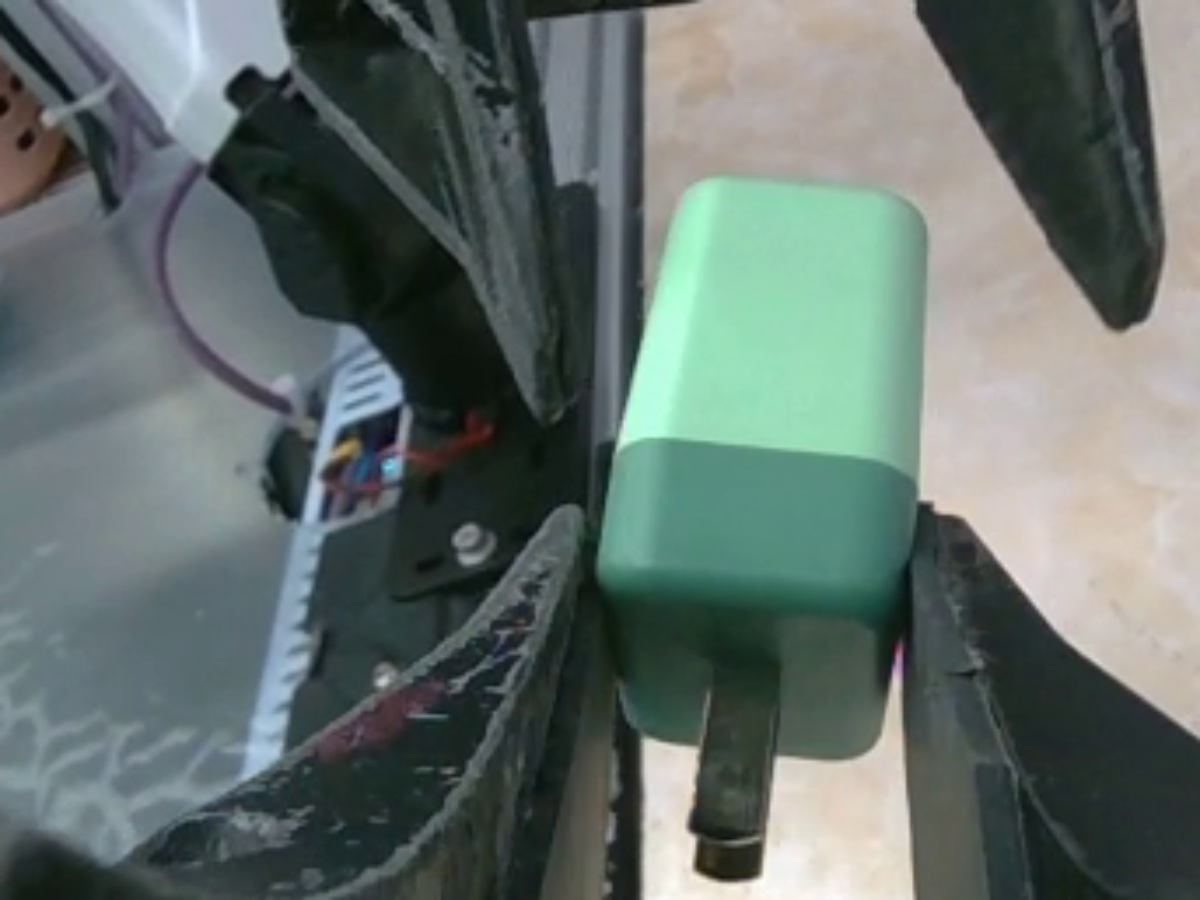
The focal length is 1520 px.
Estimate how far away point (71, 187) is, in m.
0.842
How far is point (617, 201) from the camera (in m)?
0.625
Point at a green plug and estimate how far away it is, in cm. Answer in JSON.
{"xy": [753, 548], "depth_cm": 12.4}
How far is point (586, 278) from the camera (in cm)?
59.4
